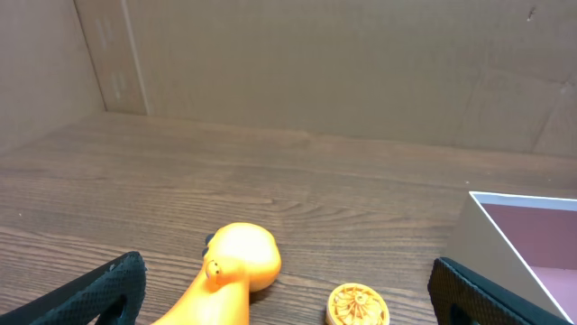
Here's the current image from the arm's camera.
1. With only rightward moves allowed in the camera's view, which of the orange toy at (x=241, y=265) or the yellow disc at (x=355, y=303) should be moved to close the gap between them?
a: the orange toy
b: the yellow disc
a
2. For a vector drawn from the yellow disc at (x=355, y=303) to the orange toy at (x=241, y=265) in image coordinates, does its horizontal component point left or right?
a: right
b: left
b
